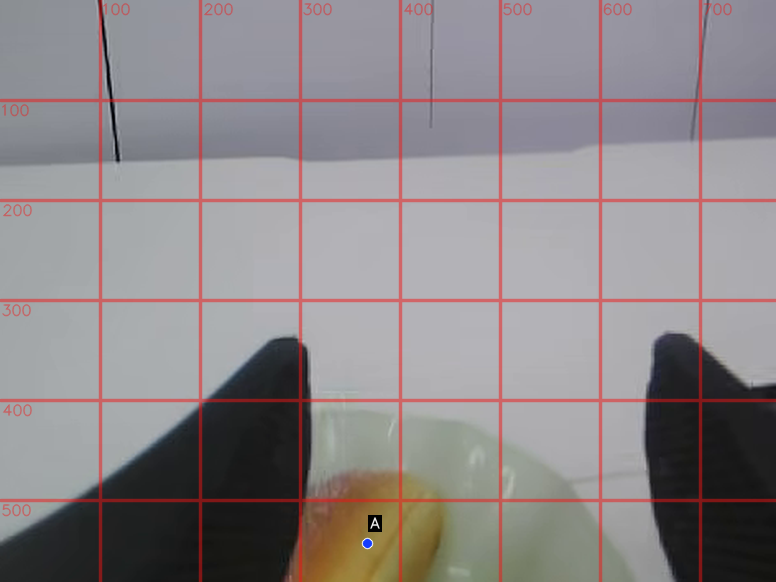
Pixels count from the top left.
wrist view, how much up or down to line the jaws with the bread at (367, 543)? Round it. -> The TCP, moving up or down in the tool frame to center on the bread at (367, 543), needs to go 18cm down.
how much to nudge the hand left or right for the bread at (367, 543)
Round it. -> The lateral move that lines the hand up with the bread at (367, 543) is 4cm to the left.
